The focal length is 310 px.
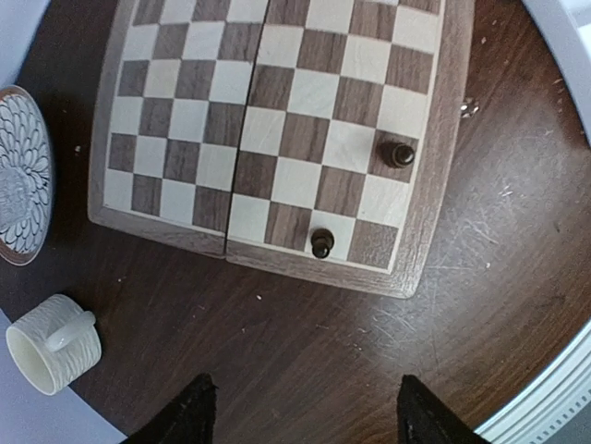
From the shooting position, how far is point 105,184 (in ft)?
0.749

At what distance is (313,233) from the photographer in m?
0.209

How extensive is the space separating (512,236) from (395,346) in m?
0.138

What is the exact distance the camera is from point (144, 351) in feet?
0.977

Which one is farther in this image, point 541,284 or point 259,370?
point 259,370

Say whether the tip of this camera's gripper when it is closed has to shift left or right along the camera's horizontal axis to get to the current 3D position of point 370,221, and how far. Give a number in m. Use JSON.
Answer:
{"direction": "right", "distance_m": 0.044}

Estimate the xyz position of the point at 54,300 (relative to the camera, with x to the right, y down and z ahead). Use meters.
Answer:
(-0.295, 0.081, 0.280)

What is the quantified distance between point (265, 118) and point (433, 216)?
0.132 m

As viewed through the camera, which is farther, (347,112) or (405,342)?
(405,342)

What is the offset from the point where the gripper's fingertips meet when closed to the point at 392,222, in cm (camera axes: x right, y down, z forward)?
(5.9, -5.9, 11.2)

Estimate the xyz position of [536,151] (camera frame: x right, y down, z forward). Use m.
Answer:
(0.188, -0.065, 0.198)

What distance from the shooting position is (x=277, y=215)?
213mm

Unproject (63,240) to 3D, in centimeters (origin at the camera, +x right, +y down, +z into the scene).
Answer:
(-27.3, 1.1, 28.1)

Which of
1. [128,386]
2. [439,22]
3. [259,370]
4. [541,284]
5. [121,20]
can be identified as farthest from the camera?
[128,386]

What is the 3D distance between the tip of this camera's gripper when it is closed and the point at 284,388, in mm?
214

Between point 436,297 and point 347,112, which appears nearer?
point 347,112

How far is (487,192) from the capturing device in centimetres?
21.3

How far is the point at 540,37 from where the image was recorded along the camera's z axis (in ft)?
0.565

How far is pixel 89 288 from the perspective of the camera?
0.950 feet

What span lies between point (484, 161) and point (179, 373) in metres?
0.355

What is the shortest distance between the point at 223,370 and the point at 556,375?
1.186 ft

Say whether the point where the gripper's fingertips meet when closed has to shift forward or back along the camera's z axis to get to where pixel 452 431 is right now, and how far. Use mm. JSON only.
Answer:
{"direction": "back", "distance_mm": 35}

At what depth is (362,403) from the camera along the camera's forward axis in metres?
0.274

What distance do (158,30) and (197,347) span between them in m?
0.288

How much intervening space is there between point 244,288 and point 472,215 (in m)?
0.196

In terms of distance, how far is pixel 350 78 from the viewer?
18.5 cm

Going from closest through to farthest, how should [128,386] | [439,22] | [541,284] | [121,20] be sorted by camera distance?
1. [439,22]
2. [121,20]
3. [541,284]
4. [128,386]
